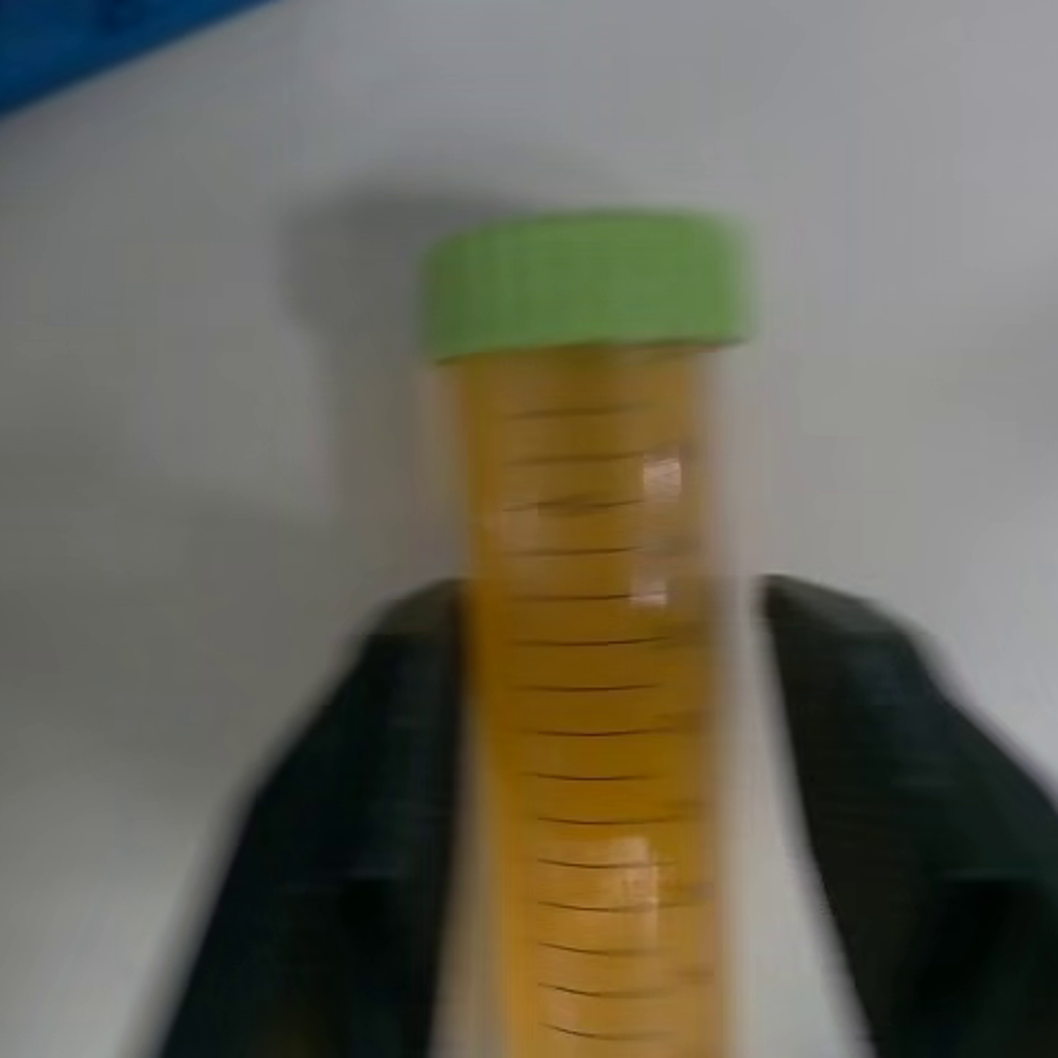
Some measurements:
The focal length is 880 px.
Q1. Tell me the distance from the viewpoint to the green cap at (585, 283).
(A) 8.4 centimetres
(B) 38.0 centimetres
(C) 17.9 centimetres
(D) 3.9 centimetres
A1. (A)

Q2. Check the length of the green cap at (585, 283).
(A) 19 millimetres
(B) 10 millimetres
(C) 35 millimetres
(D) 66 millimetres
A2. (C)

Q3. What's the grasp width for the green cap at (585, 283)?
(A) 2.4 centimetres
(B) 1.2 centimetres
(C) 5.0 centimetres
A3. (B)

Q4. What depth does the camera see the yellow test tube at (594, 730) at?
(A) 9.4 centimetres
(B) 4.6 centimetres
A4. (A)

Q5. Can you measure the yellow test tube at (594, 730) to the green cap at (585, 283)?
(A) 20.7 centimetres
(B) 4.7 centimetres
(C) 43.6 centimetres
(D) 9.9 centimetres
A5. (B)

